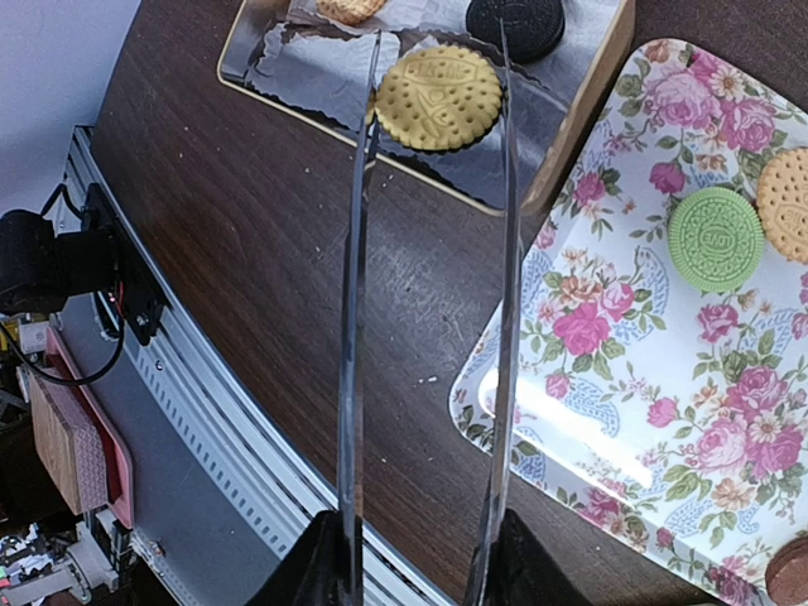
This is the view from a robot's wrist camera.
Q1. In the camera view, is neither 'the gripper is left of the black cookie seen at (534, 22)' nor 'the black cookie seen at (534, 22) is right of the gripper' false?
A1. yes

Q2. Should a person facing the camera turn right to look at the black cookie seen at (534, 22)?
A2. no

